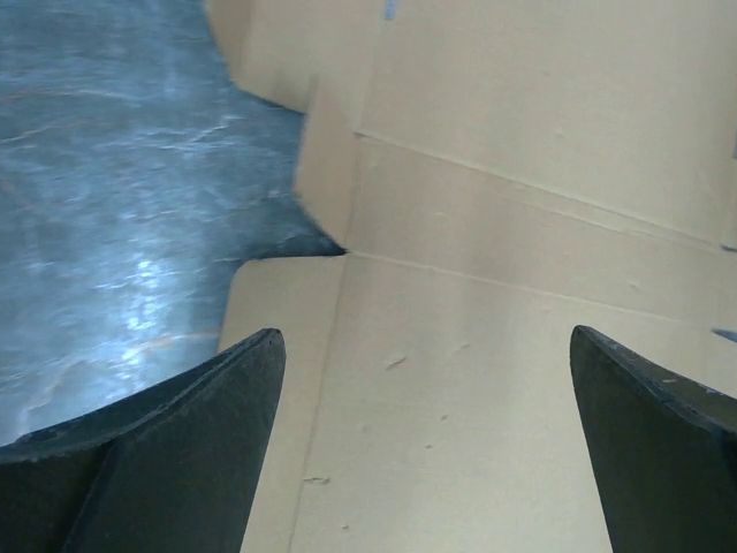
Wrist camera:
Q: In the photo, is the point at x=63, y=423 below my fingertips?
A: Yes.
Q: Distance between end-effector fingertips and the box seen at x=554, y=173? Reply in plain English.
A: About 17.7 cm straight-line.
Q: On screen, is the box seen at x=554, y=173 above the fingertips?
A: Yes.
